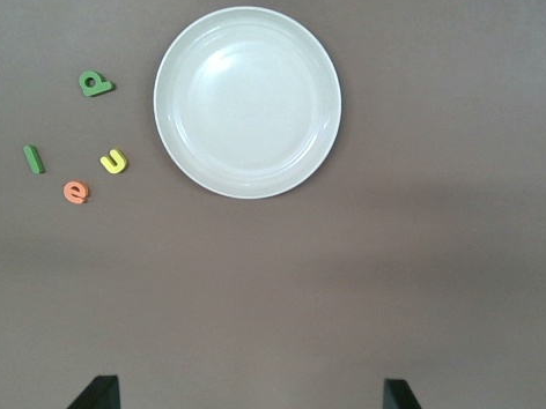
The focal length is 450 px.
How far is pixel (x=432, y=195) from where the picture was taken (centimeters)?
Its depth is about 52.9 centimeters.
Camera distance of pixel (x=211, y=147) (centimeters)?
That's 51.3 centimeters.
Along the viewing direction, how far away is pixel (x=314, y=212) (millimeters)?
About 536 millimeters.
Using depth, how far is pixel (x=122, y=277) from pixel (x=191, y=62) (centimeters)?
Best guess: 27.4 centimeters.
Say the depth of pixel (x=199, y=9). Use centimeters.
Roughly 48.0 centimeters from the viewpoint.
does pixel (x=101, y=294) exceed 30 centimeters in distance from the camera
Yep.
